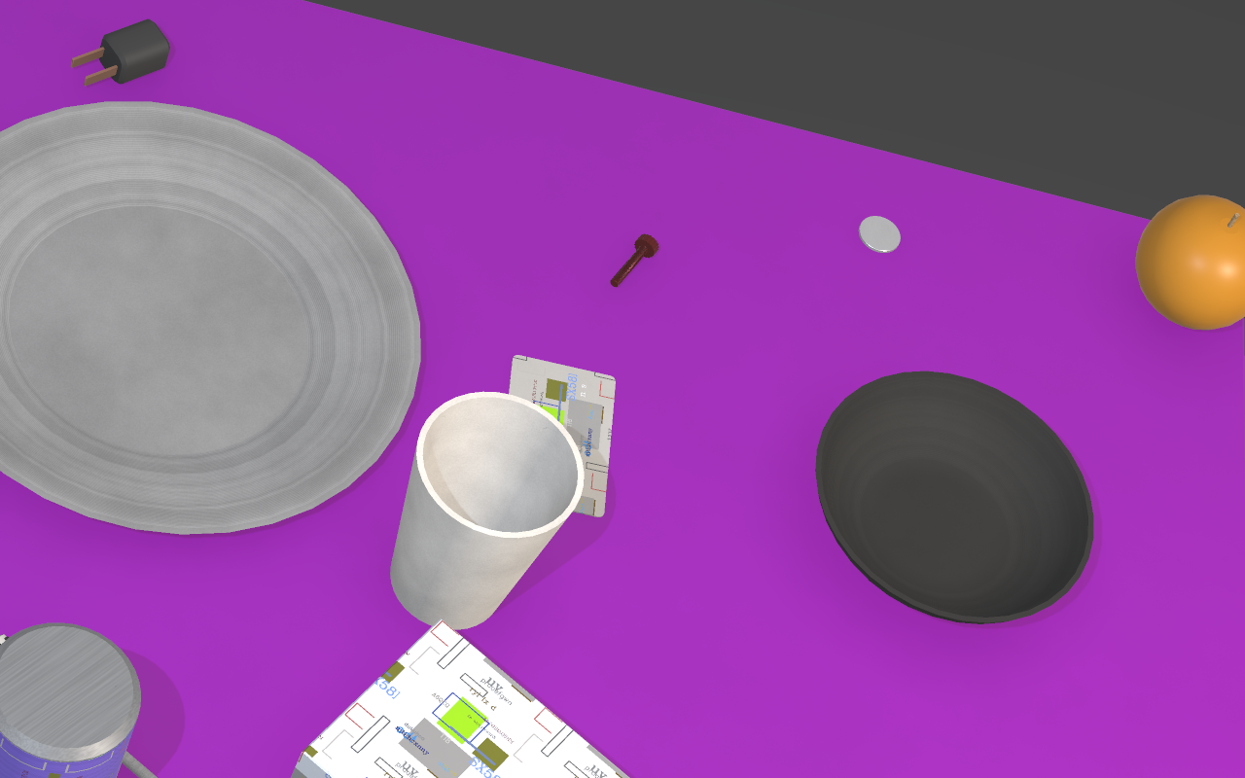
Prompt: depth from camera for the plug at pixel x=128, y=53
Report lengths in m. Return JSON.
Response: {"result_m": 1.85}

Prompt: What is the direct line distance between the bowl at pixel x=953, y=498 and the coin at pixel x=879, y=234 in m? Return JSON.
Response: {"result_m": 0.17}

Prompt: How distant is the plug at pixel x=128, y=53 from the plate at pixel x=192, y=320 in m? Return JSON.
Response: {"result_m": 0.15}

Prompt: i need the depth for the plate at pixel x=192, y=320
Report lengths in m. Return JSON.
Response: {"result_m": 1.79}

Prompt: What's the distance to the bowl at pixel x=953, y=498 from the camera position in m? Return JSON.
Response: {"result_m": 1.86}

Prompt: The surface at x=978, y=404 and the surface at x=230, y=219: distance in m? Return JSON.
Response: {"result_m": 0.39}

Prompt: What's the camera depth reading for the coin at pixel x=879, y=234 in m? Return JSON.
Response: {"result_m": 1.95}

Prompt: Please tell me the depth of the surface at x=472, y=506 as seen from the camera. Report lengths in m. Return JSON.
Response: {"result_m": 1.75}

